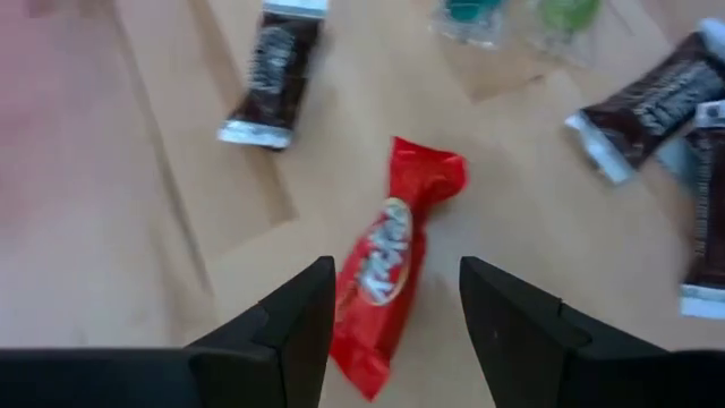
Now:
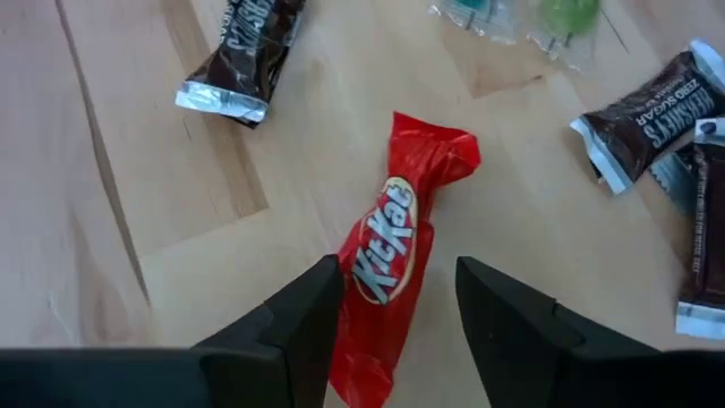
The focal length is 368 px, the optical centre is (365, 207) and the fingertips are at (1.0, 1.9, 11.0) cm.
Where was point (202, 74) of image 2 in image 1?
[238, 114]
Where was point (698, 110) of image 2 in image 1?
[705, 93]
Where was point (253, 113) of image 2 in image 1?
[279, 141]
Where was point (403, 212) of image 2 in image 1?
[400, 228]
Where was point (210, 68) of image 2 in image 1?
[243, 108]
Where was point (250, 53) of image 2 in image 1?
[274, 91]
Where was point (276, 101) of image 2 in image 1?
[299, 127]
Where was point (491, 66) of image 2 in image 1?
[491, 72]
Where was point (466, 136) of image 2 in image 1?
[454, 158]
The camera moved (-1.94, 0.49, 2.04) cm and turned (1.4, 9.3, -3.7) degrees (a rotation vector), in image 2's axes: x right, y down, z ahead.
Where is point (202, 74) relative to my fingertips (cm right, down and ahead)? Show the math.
In image 1: (238, 114)
Lens distortion: small
Corrected for the turn = (238, 114) rotated by (-1.4, -9.3, 3.7) degrees = (174, 107)
Parallax in y = 107 - 74 = 33 px
Pixels from centre = 107 - 207 = -100 px
Depth = (focal length × move down - pixels from centre × move ahead) / parallax = (368 × 0.49 - (-100) × 2.04) / 33 = (180.32 - (-204)) / 33 = 384.32 / 33 = 11.6 cm
Right of the camera = (x - centre x) × depth / focal length = (202 - 365) × 11.6 / 368 = -5.1 cm
Down from the camera = (y - centre y) × depth / focal length = (74 - 207) × 11.6 / 368 = -4.2 cm
Offset = (right, down, depth) - fingertips = (-5.1, -4.2, 11.6) - (1.0, 1.9, 11.0) = (-6.1, -6.1, 0.6) cm
Is that point where the fingertips would close? no
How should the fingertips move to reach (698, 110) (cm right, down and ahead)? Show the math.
In image 1: (705, 93)
Lens distortion: small
Corrected for the turn = (705, 93) rotated by (-1.4, -9.3, 3.7) degrees = (612, 133)
Parallax in x = 612 - 698 = -86 px
Pixels from centre = 612 - 365 = 247 px
Depth = (focal length × move right - pixels from centre × move ahead) / parallax = (368 × (-1.94) - 247 × 2.04) / (-86) = (-713.92 - 503.88) / (-86) = -1217.8 / (-86) = 14.2 cm
Right of the camera ≈ 13.0 cm
Down from the camera ≈ -3.8 cm
Offset = (right, down, depth) - fingertips = (13.0, -3.8, 14.2) - (1.0, 1.9, 11.0) = (12.0, -5.7, 3.2) cm
Is that point where the fingertips would close? no
